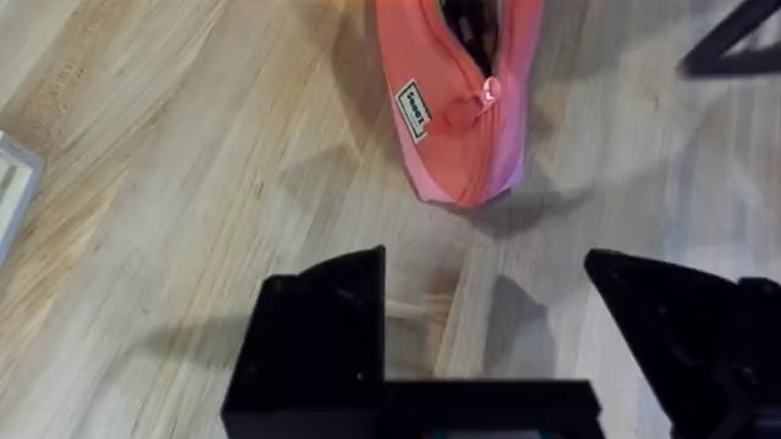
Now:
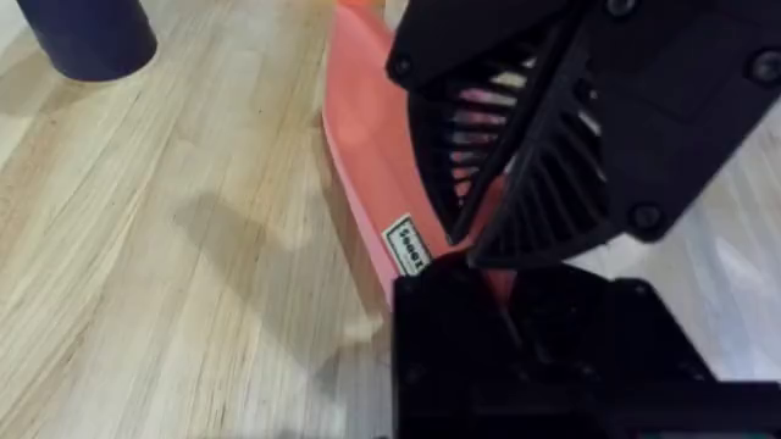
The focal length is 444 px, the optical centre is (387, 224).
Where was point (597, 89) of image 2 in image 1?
moved
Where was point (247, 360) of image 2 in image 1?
[284, 156]
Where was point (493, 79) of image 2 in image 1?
out of view
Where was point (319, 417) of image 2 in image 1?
[330, 209]
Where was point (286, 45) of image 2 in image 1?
out of view
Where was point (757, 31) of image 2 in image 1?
moved
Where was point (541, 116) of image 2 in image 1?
moved
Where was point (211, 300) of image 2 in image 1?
[265, 106]
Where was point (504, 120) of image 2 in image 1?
out of view
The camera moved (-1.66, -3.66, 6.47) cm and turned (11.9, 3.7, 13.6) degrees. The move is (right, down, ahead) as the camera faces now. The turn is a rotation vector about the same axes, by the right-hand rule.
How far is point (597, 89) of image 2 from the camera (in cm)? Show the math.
Match in image 1: it moved, so can't triangulate
Depth by eye ≈ 12.5 cm
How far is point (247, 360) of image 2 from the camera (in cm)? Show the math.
Match in image 1: (284, 156)
Lens distortion: small
Corrected for the turn = (284, 156) rotated by (-11.9, -3.7, -13.6) degrees = (252, 277)
Disparity in y = 277 − 360 = -83 px
Pixels from centre = 277 − 224 = 53 px
Depth = (focal length × move down − pixels from centre × move ahead) ÷ disparity = (444 × (-3.66) − 53 × 6.47) ÷ (-83) = (-1625.04 − 342.91) ÷ (-83) = -1967.95 ÷ (-83) = 23.7 cm
